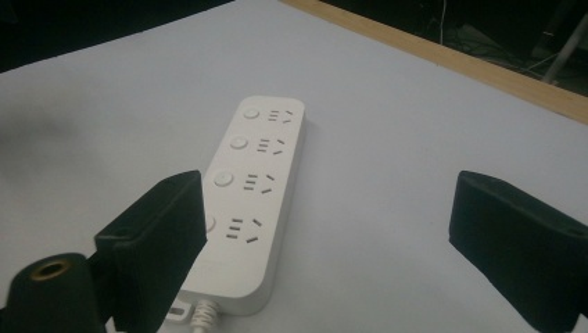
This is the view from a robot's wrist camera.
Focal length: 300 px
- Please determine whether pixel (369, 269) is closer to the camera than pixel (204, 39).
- yes
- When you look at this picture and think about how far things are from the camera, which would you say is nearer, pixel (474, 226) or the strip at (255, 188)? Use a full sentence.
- Comparing pixel (474, 226) with the strip at (255, 188), the nearer to the camera is pixel (474, 226).
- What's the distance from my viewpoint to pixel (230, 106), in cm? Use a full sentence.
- The z-distance from the camera to pixel (230, 106) is 36.3 cm.
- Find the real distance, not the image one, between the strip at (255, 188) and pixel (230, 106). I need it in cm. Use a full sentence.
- As the crow flies, the strip at (255, 188) to pixel (230, 106) is 16.2 cm.
